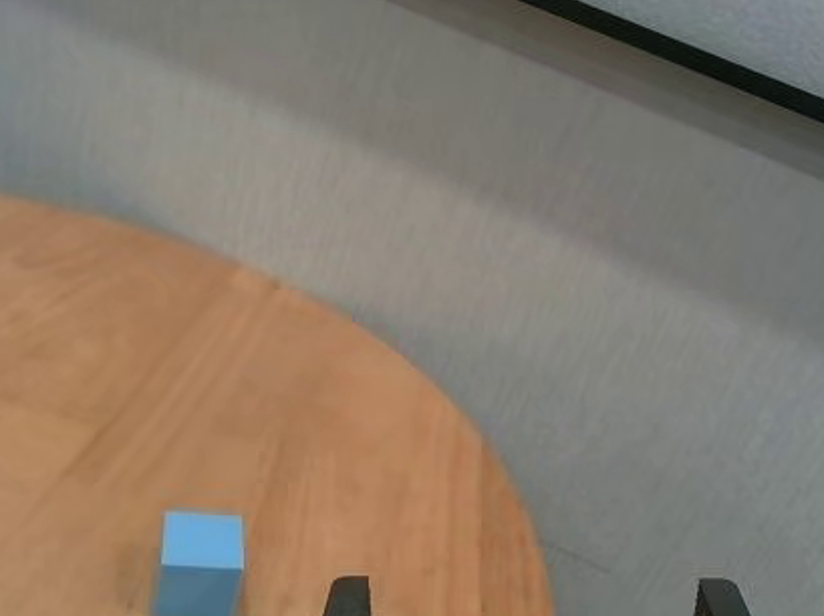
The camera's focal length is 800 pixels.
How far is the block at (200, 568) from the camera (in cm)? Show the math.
Physical size ≈ 2.9 cm
Endpoints: (161, 565), (241, 572)
Apparent size = √((241 − 161)² + (572 − 565)²) = 80 px
Distance from the camera = focal length × physical size ÷ apparent size = 800 × 2.9 ÷ 80 = 29.0 cm
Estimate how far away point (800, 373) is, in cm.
51.9
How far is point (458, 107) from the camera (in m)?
0.511
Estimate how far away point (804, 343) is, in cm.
51.1
